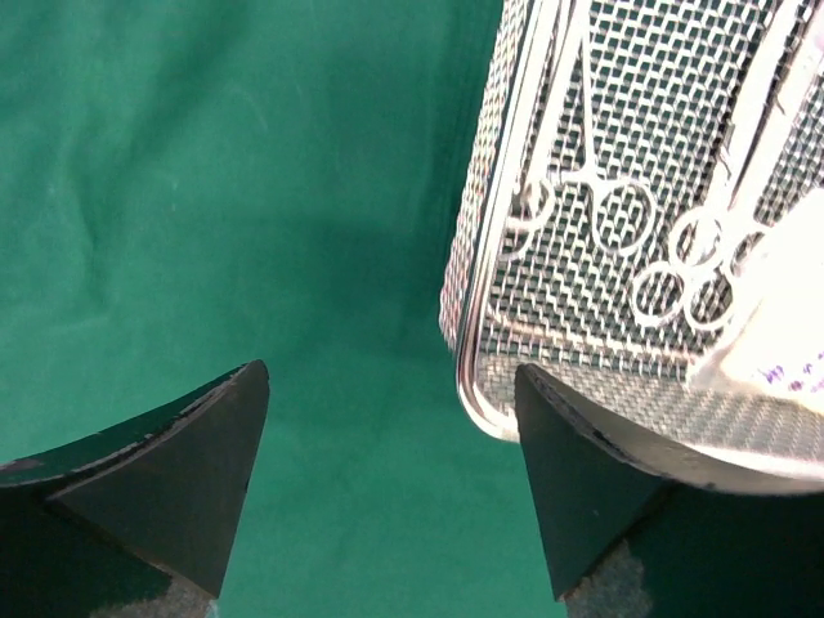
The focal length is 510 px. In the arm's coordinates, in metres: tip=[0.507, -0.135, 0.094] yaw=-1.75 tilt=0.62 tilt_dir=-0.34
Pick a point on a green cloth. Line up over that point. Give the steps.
Green cloth: at (233, 174)
Spot straight below the gripper: (381, 308)
Error right in the picture ≈ -0.057 m
Error up in the picture ≈ 0.057 m
Picture right, in the arm's axes = (cos(yaw), sin(yaw)) = (cos(-1.75), sin(-1.75)) = (-0.178, -0.984)
Picture up, in the arm's axes = (-sin(yaw), cos(yaw)) = (0.984, -0.178)
Move = error right × picture right + error up × picture up = -0.057 × (-0.178, -0.984) + 0.057 × (0.984, -0.178) = (0.066, 0.046) m
Target = tip + move = (0.507, -0.135) + (0.066, 0.046) = (0.573, -0.089) m
Distance to move = √(0.066² + 0.046²) = 0.080 m
Lined up to begin with (within 0.02 m)? 0.080 ≥ 0.02, so no
